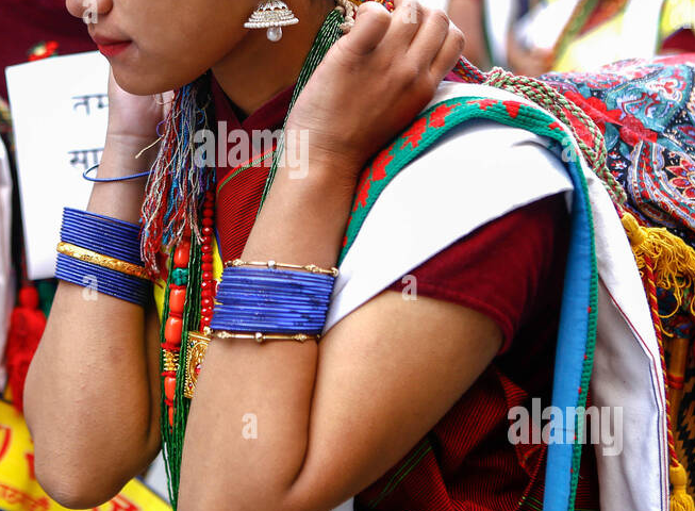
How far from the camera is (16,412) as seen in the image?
214cm

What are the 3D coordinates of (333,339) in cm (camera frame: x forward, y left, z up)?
(122, 2, -9)

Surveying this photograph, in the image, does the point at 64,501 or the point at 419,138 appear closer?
the point at 419,138

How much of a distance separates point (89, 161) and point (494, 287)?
117 cm

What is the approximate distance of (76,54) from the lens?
2273 millimetres

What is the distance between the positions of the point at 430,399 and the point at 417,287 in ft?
0.40

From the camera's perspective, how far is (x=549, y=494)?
4.31 feet

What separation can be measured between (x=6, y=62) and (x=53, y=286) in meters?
0.60

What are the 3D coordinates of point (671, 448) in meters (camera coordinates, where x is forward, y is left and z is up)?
(1.46, -0.40, -0.24)

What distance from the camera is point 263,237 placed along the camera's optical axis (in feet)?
4.09

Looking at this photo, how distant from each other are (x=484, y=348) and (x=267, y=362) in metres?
0.23

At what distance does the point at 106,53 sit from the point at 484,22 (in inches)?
165

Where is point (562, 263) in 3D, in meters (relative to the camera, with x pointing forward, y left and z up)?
(1.31, -0.24, -0.01)

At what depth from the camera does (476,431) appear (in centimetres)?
133

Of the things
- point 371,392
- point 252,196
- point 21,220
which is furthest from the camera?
point 21,220

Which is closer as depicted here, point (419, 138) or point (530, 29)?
point (419, 138)

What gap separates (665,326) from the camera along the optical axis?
4.79 feet

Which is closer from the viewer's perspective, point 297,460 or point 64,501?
point 297,460

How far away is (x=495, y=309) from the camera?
1.20 meters

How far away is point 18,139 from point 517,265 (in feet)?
4.12

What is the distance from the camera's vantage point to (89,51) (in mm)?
2307

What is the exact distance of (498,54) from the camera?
21.4 feet

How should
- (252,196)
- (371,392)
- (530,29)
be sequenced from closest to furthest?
(371,392) < (252,196) < (530,29)
